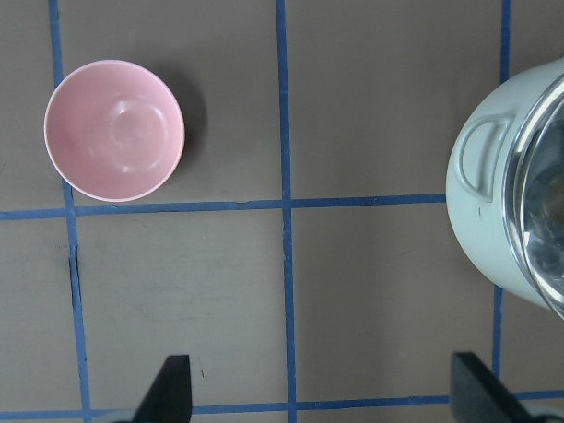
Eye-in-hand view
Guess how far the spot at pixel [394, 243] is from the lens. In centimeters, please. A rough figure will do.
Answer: That's 48 centimeters.
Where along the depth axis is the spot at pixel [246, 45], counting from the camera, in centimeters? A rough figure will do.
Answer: 46 centimeters or so.
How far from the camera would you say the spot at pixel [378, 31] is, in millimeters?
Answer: That's 456 millimeters.
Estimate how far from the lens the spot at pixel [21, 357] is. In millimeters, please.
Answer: Around 495 millimeters.
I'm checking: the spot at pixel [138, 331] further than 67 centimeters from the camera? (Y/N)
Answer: N
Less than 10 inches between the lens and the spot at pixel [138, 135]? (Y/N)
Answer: N
